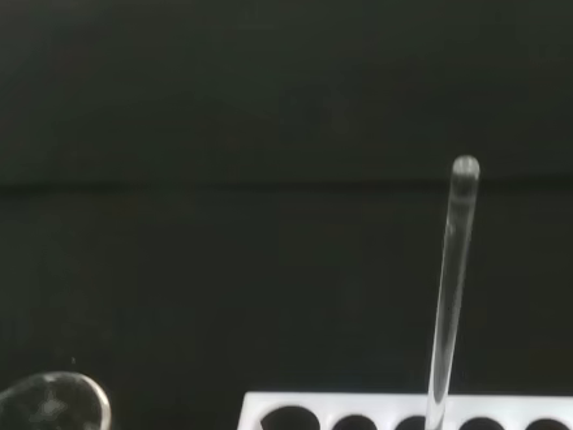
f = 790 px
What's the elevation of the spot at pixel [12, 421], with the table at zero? It's 7.9 cm up.
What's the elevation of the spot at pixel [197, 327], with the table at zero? Its height is 0.0 cm.
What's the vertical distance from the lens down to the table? The camera is at 39.9 cm.
